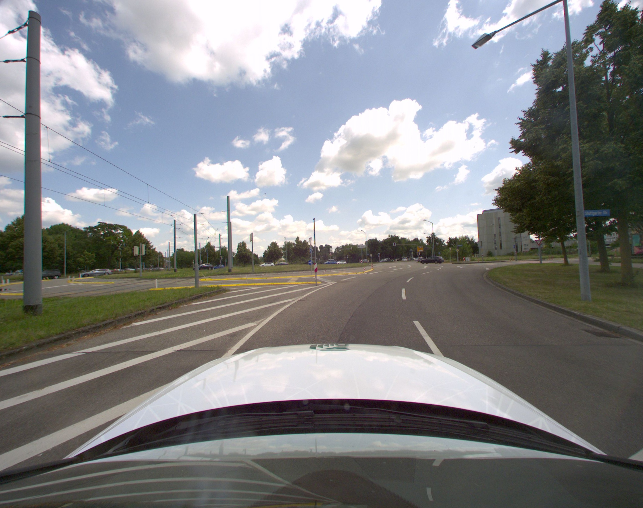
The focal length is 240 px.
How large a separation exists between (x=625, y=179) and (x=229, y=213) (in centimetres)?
2851

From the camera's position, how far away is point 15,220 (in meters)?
43.8

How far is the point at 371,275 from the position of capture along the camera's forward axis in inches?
755

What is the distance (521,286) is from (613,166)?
5.04 meters

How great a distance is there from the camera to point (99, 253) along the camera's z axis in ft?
199

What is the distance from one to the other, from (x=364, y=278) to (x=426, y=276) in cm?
472

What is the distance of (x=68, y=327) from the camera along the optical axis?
479cm

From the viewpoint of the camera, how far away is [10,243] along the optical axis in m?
42.5

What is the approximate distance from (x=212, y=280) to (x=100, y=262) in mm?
79148

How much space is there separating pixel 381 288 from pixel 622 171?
10716 mm

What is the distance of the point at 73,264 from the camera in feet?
193

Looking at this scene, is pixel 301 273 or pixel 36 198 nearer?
pixel 36 198

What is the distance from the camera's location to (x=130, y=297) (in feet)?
30.9

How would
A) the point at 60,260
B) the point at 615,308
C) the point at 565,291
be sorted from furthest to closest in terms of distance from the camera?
the point at 60,260 → the point at 565,291 → the point at 615,308

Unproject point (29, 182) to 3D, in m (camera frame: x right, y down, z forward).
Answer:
(-8.20, -1.92, 6.64)

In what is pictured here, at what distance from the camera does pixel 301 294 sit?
1017cm

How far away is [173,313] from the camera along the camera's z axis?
697 centimetres

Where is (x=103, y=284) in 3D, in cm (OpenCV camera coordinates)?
(-1705, 244, 1846)

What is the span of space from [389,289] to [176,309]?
8.54 metres

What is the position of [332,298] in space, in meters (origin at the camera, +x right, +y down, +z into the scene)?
(0.25, 1.71, 9.16)

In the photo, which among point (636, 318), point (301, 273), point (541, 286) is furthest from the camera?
point (301, 273)

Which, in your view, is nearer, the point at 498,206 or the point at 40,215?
the point at 40,215

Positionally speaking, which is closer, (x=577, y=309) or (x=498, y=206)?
(x=577, y=309)
